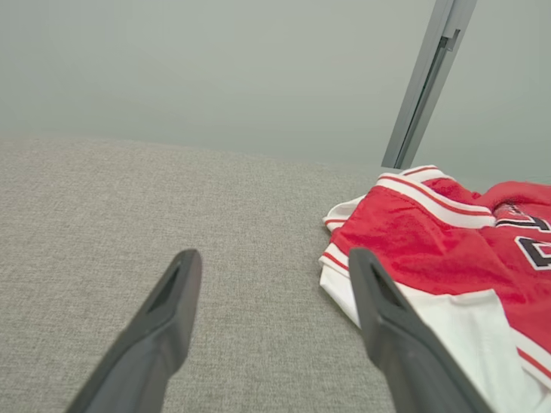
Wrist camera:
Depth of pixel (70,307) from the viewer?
0.200 m
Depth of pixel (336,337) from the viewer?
0.202 m
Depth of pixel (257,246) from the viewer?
0.263 m
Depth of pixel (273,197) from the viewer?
0.328 m
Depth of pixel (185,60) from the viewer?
0.643 m
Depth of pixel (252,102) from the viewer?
0.683 m
